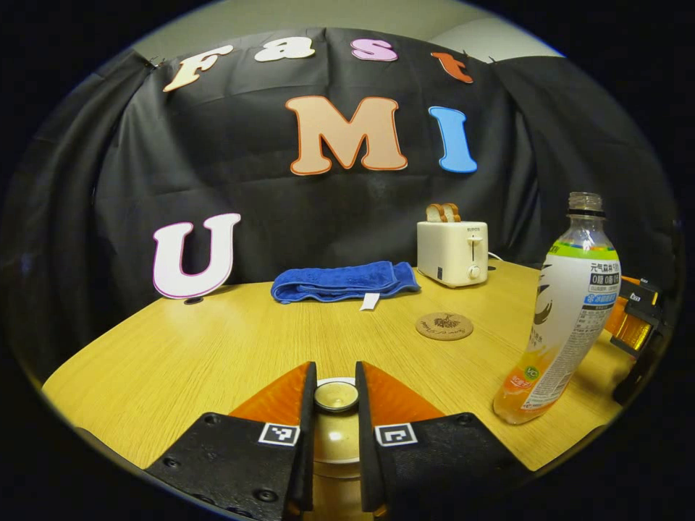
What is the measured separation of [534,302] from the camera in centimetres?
40.4

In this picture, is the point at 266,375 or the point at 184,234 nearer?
the point at 266,375

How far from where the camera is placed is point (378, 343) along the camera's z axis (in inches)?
12.93

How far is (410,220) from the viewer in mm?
799

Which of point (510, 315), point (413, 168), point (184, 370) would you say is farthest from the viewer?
point (413, 168)

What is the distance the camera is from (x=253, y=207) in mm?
722

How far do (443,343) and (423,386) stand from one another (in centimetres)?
11.2

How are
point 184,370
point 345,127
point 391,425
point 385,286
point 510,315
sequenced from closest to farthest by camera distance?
point 391,425, point 184,370, point 510,315, point 385,286, point 345,127

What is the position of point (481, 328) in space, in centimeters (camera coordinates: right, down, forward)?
(23.1, 13.2, 33.6)

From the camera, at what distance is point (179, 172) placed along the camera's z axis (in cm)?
63.5

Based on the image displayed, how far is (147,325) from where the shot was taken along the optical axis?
0.344 meters

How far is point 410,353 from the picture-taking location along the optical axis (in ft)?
0.955

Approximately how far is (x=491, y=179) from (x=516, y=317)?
719 mm

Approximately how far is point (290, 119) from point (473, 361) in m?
0.874

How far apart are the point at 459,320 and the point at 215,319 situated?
48.6 centimetres

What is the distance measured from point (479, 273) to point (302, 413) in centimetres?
59.3

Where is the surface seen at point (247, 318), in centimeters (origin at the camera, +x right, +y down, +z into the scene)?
(-20.3, 13.6, 43.0)

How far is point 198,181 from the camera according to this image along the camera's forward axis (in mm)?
666

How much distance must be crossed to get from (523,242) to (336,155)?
37.76 inches

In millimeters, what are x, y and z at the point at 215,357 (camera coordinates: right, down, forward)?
(-193, 162, 273)

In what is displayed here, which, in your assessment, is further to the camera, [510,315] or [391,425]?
[510,315]

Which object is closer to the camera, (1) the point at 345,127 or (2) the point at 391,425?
(2) the point at 391,425

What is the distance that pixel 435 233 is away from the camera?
619 millimetres
